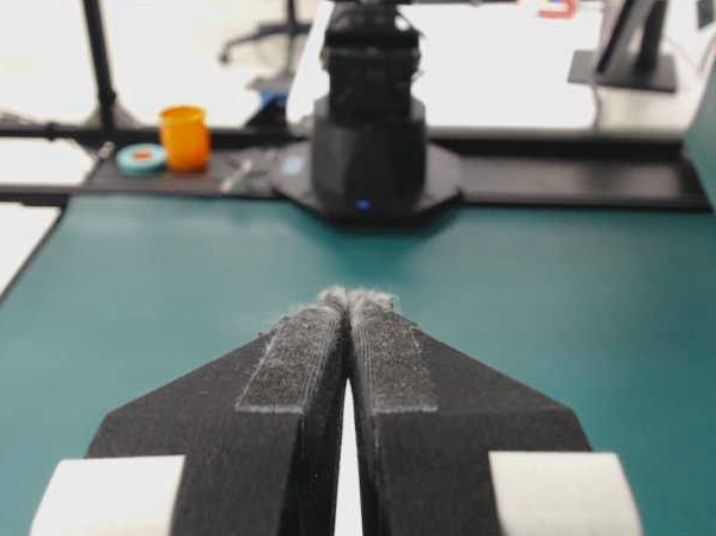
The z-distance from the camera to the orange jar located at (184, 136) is 33 inches.
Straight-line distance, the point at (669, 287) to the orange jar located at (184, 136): 20 inches.
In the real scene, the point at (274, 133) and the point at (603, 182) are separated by 15 inches, point to point.
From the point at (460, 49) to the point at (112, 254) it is 30 inches.
